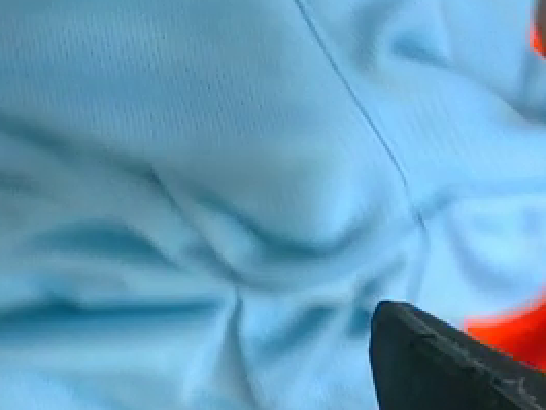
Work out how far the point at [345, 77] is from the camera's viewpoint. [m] Approximately 0.179 metres.
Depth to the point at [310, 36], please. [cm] Approximately 17.3 centimetres.
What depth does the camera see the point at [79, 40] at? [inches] Approximately 6.3 inches.
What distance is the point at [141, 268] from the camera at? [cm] Approximately 20.2 centimetres.
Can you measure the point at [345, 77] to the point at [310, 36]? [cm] Approximately 1.2 centimetres.
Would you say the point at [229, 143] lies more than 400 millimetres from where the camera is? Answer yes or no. No.
